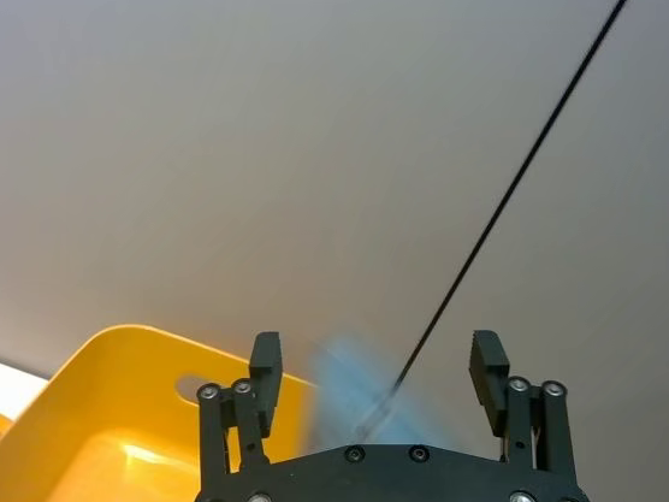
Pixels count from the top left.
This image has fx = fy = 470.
Q: Need to know the nearer one: point (3, 124) or point (617, 484). Tell me briefly.
A: Going with point (3, 124).
Q: Please compute the straight-line distance between point (153, 373) and point (617, 484). Answer in a sentence.
A: That's roughly 39.0 cm.
Q: Ranking point (552, 461) and point (93, 464) by distance from the camera, which comes out farther? Tell me briefly.
A: Point (93, 464).
